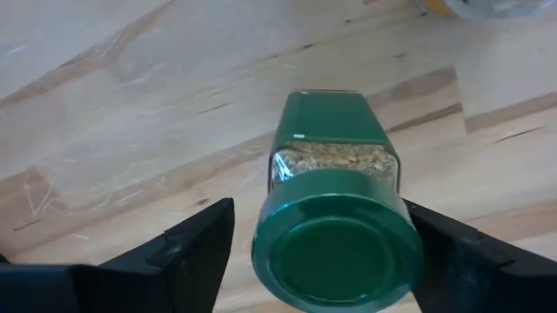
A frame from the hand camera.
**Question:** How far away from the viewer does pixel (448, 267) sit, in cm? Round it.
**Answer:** 7 cm

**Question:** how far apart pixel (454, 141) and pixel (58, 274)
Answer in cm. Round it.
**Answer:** 19 cm

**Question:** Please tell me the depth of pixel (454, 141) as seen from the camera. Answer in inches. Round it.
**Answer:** 6 in

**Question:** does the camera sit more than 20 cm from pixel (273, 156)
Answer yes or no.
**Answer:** no

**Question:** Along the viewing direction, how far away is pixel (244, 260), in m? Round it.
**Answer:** 0.23 m

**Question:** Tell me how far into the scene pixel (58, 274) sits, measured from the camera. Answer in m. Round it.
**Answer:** 0.04 m

